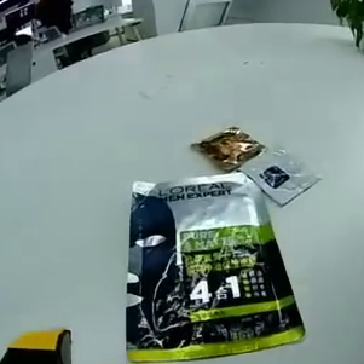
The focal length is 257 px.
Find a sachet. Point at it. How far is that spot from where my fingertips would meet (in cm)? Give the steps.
Where the fingertips would meet: at (215, 315), depth ≈ 12.4 cm
Sachet: at (209, 269), depth ≈ 18.4 cm
Forward = object depth - fingertip depth = 18.4 - 12.4 = 6.0 cm
Right of the fingertips ≈ -0.5 cm
Down from the fingertips ≈ -1.3 cm
Distance = √(forward² + right² + down²) = √(6.0² + (-0.5)² + (-1.3)²) = 6.2 cm
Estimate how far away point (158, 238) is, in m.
0.201
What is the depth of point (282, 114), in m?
0.330
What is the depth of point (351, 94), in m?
0.390
